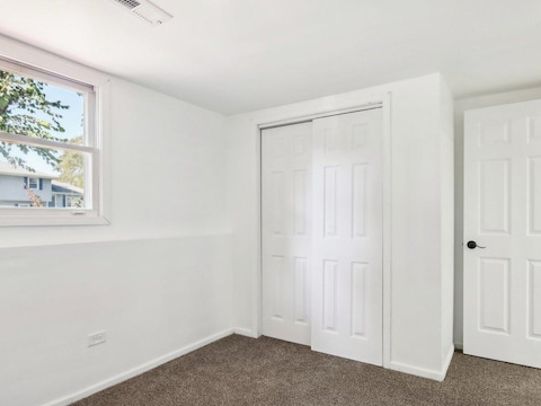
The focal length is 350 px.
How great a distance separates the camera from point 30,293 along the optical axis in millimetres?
2135

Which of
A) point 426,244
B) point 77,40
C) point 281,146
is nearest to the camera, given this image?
point 77,40

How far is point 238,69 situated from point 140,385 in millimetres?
2395

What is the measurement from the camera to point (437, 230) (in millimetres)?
2570

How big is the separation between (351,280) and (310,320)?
62 cm

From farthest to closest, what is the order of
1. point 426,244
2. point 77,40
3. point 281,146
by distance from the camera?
point 281,146
point 426,244
point 77,40

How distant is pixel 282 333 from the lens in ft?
11.3

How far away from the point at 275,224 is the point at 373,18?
209cm

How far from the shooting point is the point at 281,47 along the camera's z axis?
224 cm

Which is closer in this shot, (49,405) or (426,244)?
(49,405)

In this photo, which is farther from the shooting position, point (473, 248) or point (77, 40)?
point (473, 248)

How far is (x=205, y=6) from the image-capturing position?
5.95ft

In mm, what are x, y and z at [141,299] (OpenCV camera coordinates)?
(-1022, 768, 2770)

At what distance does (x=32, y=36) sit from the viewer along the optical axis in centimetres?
213

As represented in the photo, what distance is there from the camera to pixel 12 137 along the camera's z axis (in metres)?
2.21

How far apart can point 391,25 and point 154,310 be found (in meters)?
2.63

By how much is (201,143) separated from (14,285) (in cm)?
194

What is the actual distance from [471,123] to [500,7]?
1.39 meters

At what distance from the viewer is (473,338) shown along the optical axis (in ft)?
9.70

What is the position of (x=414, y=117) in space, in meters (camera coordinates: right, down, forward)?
(1.10, -0.64, 2.70)

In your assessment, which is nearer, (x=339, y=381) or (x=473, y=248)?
(x=339, y=381)

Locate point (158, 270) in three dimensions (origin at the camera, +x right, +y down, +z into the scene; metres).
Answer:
(-0.93, 0.56, 2.91)

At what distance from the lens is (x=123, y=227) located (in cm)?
274
